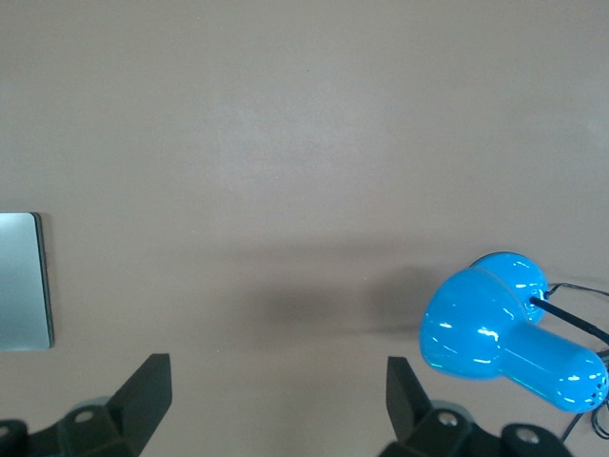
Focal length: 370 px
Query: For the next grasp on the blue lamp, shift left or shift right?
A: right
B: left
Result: A: right
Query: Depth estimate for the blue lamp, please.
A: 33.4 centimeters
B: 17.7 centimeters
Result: A: 33.4 centimeters
